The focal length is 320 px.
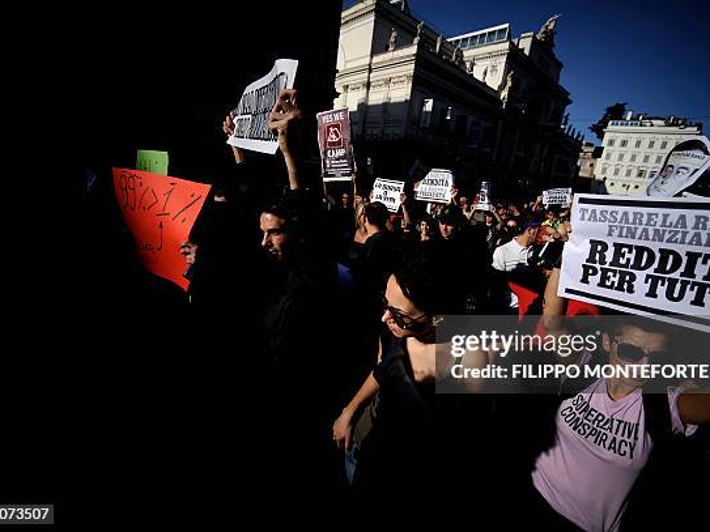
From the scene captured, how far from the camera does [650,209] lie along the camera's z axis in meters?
1.71

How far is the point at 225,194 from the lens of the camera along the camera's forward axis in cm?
276

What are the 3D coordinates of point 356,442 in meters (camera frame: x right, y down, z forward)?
(0.01, 1.29, 2.34)

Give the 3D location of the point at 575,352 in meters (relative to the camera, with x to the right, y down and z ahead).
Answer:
(1.54, 0.60, 2.18)

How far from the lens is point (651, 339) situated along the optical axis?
1.64m

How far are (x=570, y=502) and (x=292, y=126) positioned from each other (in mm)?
2848

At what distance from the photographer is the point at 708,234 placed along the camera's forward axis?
1534 mm

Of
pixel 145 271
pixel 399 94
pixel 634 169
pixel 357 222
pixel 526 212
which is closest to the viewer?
pixel 145 271

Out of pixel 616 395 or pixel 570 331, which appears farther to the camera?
pixel 570 331

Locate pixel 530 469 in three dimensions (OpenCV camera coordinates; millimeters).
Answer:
(1125, 1308, 2017)

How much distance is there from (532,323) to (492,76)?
1582 inches

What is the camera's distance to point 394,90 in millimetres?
25548

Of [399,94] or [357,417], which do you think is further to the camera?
[399,94]

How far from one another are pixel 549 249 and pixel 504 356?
2050 millimetres

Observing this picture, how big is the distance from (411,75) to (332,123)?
24605mm

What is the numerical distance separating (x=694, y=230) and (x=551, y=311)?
3.16 ft

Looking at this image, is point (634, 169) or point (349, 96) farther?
point (634, 169)

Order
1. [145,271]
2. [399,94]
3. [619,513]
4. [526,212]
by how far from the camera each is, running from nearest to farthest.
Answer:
[619,513] → [145,271] → [526,212] → [399,94]

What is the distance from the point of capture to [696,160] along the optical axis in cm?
186

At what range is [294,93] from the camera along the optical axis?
2.20 meters

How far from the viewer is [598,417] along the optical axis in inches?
67.4

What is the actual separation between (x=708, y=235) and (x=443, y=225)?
3364 mm

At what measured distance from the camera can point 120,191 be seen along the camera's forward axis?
2715 millimetres
